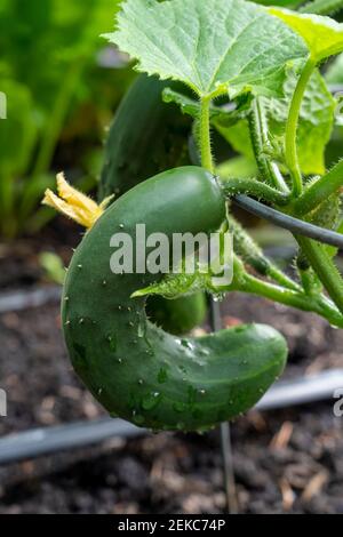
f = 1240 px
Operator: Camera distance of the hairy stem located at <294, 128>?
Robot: about 696 mm
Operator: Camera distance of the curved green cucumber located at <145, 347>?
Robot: about 728 mm
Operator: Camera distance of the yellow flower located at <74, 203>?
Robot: about 745 mm
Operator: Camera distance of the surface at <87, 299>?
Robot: about 692 mm
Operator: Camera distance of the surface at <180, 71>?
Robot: about 698 mm
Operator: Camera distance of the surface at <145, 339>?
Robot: about 729 mm
